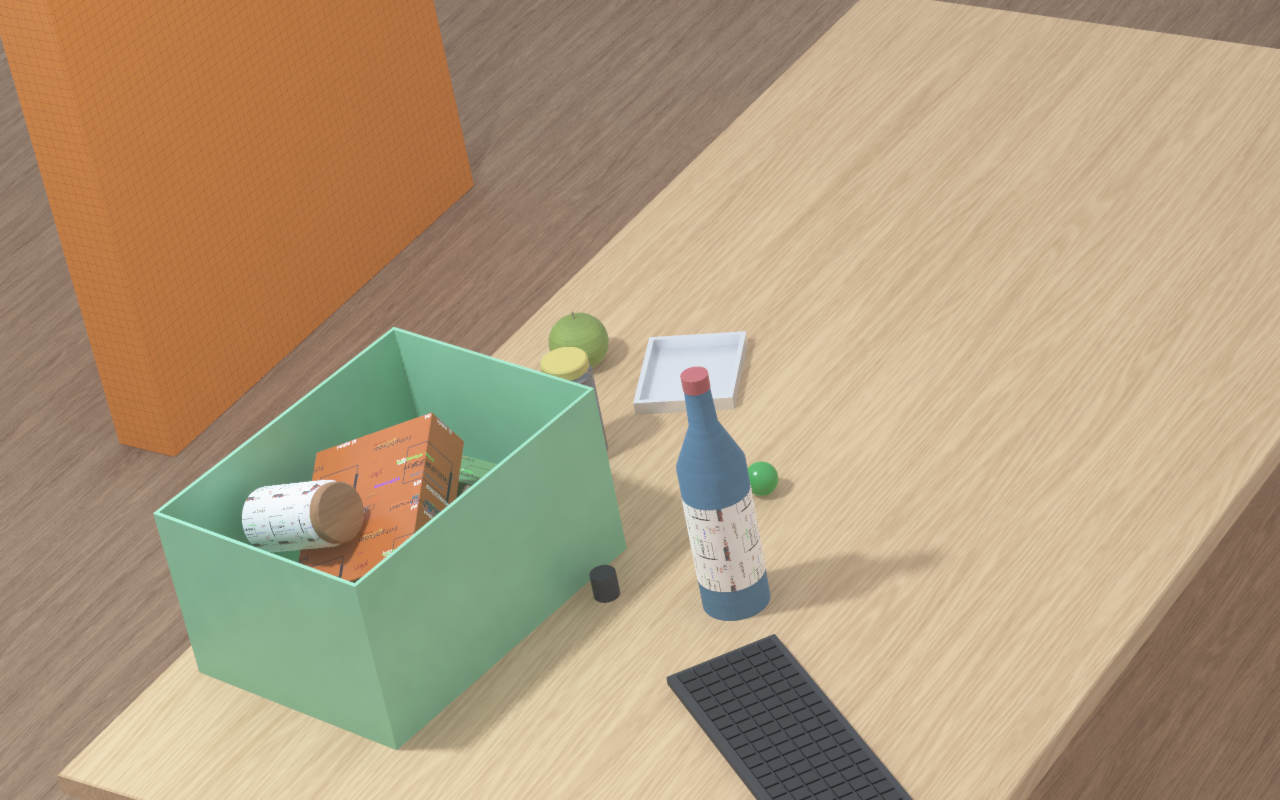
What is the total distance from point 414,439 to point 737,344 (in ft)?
1.901

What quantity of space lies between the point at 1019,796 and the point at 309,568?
30.57 inches

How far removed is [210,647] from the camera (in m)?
4.173

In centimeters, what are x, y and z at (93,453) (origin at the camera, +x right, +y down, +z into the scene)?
(-84.1, 8.2, 581.4)

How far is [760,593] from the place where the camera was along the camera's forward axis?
412.9 centimetres

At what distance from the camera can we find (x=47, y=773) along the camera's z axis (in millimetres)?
5158

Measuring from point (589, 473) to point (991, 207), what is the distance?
0.825 meters

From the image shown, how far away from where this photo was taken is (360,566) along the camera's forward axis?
408.7 centimetres

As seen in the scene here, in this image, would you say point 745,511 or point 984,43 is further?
point 984,43

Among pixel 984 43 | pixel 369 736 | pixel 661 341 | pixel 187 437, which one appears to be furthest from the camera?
pixel 187 437

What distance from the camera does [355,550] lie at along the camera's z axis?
4107mm

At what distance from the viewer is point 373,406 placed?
433.6cm

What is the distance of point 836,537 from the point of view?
13.880ft

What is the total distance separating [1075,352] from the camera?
4.460m

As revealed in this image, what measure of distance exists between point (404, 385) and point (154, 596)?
121.7cm

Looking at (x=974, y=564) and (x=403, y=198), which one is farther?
(x=403, y=198)

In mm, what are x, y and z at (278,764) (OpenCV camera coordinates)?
(-388, 391, 4055)
